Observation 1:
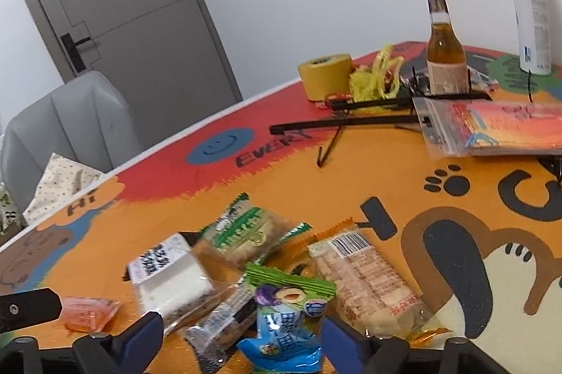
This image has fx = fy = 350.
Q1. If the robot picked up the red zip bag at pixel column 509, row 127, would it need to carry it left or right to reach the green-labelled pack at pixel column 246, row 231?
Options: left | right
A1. left

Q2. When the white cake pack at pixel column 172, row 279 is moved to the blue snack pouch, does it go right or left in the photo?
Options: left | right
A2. right

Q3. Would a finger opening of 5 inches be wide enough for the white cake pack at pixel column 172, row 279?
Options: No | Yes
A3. Yes

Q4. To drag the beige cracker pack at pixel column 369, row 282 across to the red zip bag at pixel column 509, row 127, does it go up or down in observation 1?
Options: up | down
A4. up

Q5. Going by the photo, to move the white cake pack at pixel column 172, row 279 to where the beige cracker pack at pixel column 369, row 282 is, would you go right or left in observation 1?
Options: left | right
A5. right

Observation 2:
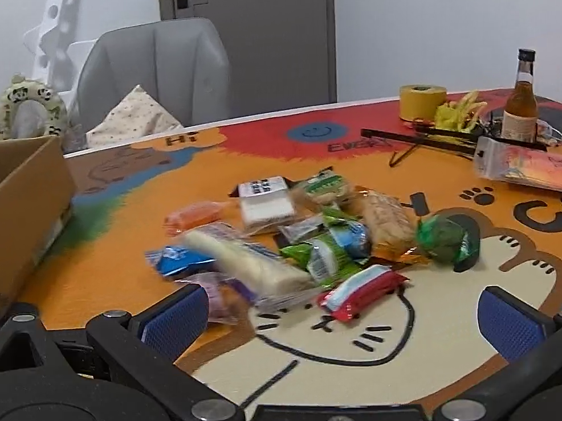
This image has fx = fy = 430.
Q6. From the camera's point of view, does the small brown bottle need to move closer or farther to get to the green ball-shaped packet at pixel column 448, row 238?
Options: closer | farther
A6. closer

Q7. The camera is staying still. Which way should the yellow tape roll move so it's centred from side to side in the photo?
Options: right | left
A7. left

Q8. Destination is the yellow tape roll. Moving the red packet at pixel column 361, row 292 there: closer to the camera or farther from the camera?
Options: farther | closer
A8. farther

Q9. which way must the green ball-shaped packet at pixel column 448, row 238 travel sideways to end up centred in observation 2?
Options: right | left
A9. left

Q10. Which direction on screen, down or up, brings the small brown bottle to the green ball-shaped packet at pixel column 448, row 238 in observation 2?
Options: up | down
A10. down

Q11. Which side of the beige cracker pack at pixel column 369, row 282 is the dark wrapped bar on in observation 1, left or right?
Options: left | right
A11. left

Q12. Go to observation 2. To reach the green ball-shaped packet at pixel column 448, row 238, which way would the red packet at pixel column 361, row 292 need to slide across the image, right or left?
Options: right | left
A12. right

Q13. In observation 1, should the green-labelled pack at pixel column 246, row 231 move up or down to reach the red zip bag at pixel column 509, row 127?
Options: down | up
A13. up

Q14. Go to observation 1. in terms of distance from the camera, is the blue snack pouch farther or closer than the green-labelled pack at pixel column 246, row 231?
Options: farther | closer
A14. closer

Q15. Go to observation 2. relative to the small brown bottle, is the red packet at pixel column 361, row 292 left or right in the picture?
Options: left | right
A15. left

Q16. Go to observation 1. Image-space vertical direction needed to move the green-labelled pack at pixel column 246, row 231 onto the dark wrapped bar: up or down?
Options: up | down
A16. down

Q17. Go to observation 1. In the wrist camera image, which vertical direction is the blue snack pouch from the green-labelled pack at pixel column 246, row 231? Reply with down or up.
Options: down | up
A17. down

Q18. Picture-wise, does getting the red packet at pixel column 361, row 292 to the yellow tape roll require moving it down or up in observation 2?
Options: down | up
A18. up

